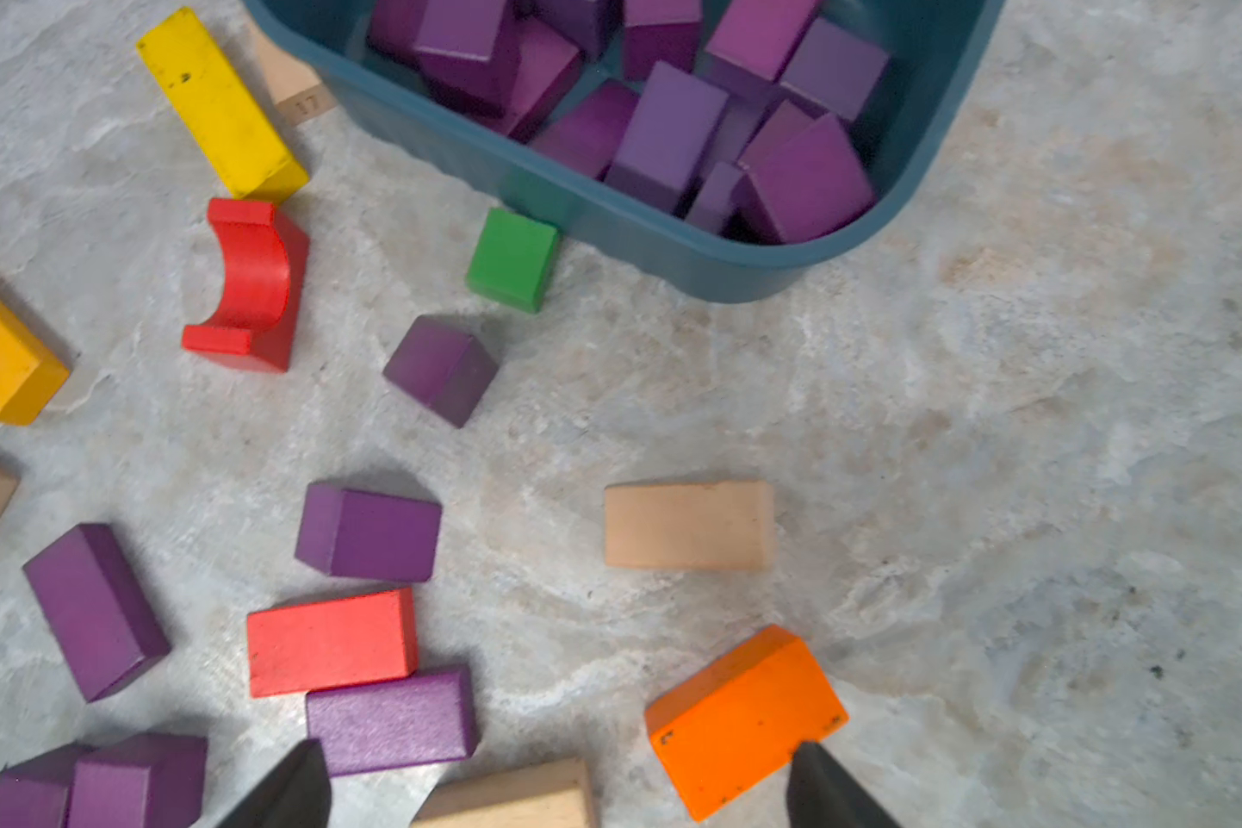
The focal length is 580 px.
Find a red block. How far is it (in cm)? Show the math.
Location: (330, 642)
Endpoints: (248, 656), (415, 631)
Span in pixels = √((415 − 248)² + (656 − 631)²) = 169 px
Physical span ≈ 6.4 cm
Depth = focal length × physical span ÷ span in pixels = 580 × 6.4 ÷ 169 = 22.0 cm
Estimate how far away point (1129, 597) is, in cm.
21.9
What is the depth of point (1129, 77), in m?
0.24
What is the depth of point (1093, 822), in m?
0.21
